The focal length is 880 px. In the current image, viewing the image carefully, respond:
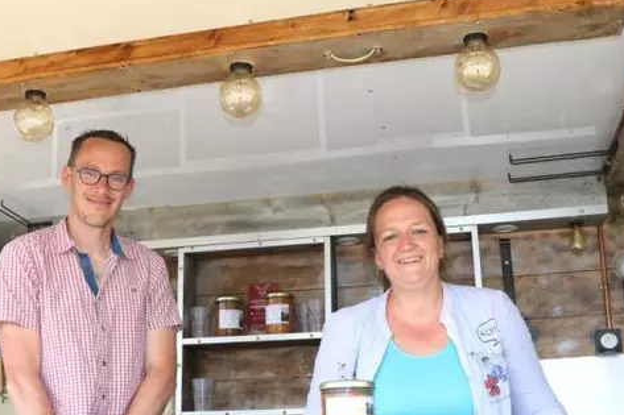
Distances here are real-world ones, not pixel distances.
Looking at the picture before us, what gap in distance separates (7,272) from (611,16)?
171cm

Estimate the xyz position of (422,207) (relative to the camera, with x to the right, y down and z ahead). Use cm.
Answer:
(25, 0, 200)

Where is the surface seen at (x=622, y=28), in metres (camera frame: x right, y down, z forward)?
(0.87, -0.50, 2.54)

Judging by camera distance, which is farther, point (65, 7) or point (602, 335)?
point (602, 335)

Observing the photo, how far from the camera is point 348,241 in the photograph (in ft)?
13.5

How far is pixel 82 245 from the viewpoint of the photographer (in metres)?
2.11

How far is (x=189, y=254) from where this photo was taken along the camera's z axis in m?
4.12

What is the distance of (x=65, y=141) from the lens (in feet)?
11.8

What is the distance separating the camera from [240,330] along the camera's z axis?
13.0 feet

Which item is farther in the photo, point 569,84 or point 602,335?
point 602,335

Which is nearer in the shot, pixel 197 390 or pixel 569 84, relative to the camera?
pixel 569 84

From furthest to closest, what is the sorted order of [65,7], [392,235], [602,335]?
[602,335], [65,7], [392,235]

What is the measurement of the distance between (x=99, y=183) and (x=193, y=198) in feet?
7.33

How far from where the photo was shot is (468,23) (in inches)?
96.9

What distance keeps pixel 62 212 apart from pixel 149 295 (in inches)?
94.2

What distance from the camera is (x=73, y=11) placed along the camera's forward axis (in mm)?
2478

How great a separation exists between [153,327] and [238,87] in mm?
803

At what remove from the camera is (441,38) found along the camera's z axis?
2.55 metres

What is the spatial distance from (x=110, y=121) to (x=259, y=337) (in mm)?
1158

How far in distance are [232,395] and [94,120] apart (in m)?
1.50

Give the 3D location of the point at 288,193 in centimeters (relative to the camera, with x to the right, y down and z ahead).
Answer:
(-11, -7, 424)

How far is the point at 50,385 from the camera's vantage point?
1.96 m

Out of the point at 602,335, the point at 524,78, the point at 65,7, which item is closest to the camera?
the point at 65,7
